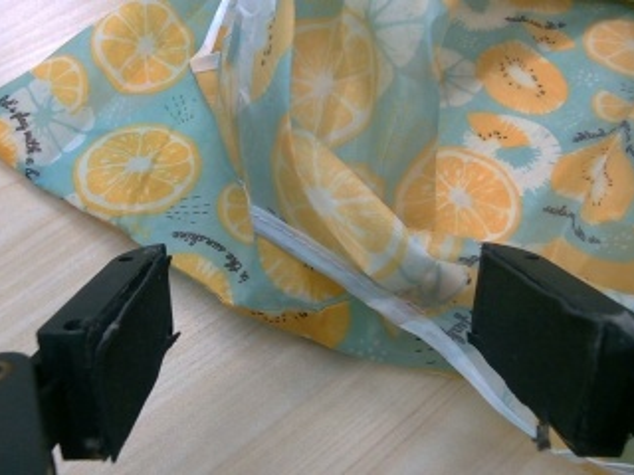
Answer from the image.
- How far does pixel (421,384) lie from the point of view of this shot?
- About 17 centimeters
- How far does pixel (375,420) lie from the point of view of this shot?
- About 16 centimeters
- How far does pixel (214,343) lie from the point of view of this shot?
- About 16 centimeters
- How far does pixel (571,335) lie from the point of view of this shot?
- About 7 centimeters
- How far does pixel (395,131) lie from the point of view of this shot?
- About 14 centimeters
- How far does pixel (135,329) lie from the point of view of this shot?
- About 8 centimeters
